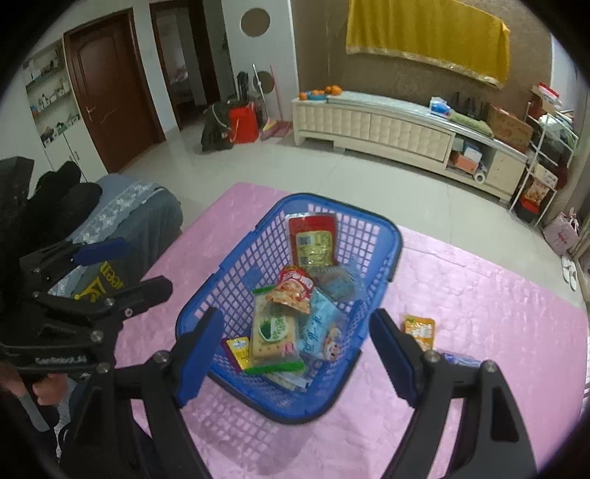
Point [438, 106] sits 97 centimetres from the camera.
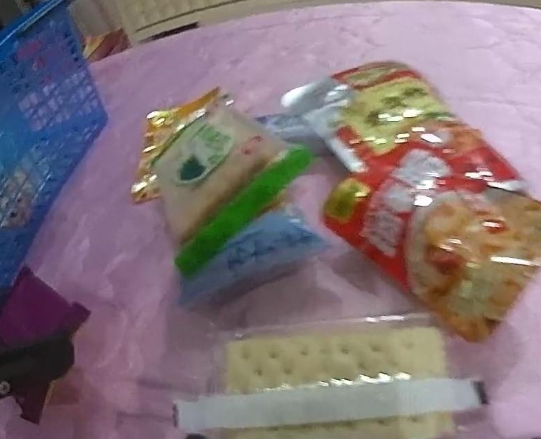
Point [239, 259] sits 17 centimetres from the camera.
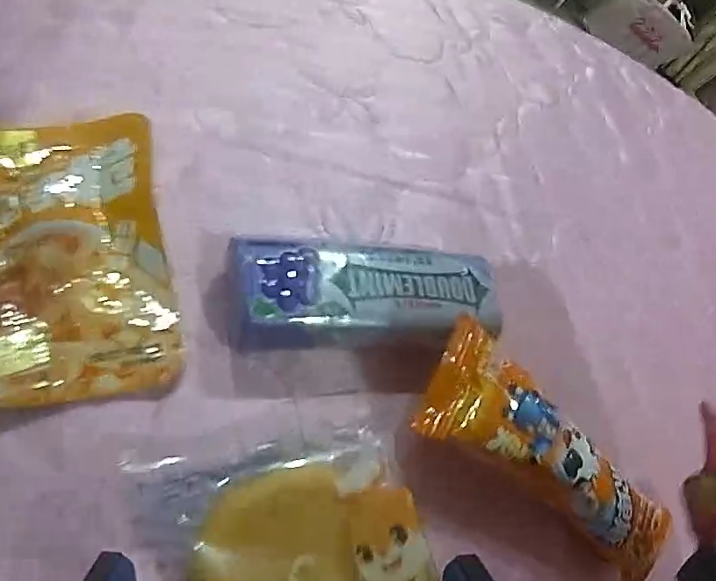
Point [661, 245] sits 25 centimetres from the camera.
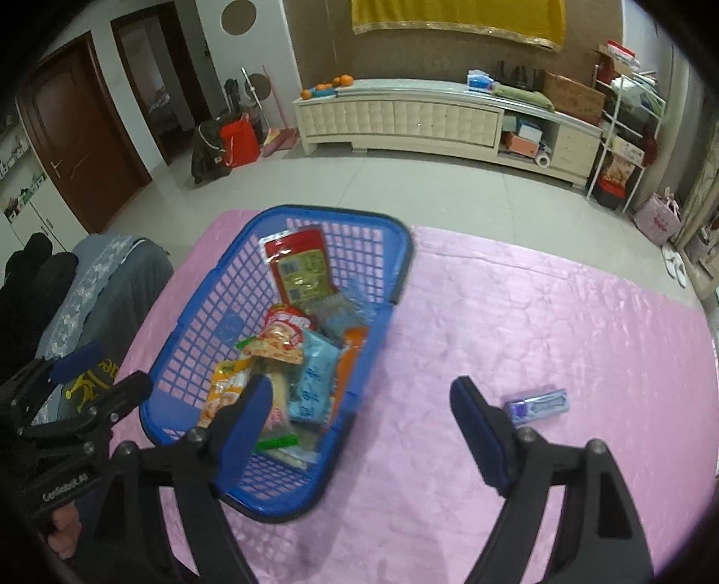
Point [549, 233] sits 96 centimetres from the camera.
